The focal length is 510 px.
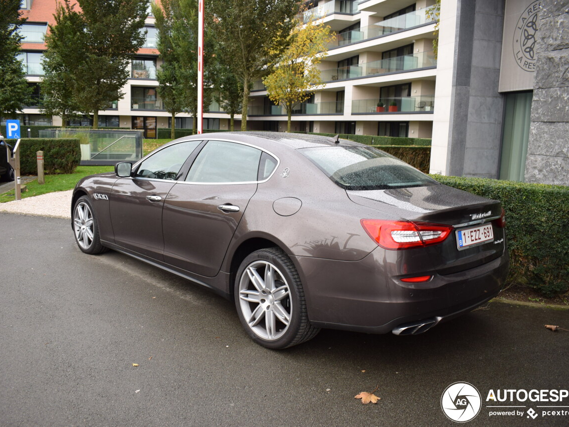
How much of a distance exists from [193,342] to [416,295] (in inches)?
71.2

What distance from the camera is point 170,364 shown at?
3588mm

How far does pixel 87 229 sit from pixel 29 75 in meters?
51.5

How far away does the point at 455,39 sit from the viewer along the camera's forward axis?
10803mm

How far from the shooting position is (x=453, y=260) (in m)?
3.39

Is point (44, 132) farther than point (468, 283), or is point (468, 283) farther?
point (44, 132)

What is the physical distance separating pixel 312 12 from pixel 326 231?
40522 millimetres

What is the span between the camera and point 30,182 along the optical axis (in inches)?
556

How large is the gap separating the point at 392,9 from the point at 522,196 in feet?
131

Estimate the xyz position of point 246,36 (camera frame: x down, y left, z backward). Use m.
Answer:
(-6.75, 1.45, -19.45)

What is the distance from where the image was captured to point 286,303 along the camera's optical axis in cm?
377

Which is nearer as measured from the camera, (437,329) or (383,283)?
(383,283)

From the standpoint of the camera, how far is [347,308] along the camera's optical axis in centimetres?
332

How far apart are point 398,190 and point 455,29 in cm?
843

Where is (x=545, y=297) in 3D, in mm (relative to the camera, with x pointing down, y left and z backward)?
(853, -2645, -5210)

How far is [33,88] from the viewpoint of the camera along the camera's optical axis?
45277 mm

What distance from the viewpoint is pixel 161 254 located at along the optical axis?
4901 mm

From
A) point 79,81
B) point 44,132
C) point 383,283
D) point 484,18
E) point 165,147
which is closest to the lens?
point 383,283

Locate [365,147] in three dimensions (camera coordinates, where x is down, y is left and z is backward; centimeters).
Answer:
(-60, -74, -469)

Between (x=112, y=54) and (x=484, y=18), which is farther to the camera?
(x=112, y=54)

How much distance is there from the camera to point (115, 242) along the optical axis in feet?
18.7

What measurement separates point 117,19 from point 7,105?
1779cm

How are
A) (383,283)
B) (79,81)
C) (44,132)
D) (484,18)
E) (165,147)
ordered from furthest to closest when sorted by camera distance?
(79,81) → (44,132) → (484,18) → (165,147) → (383,283)
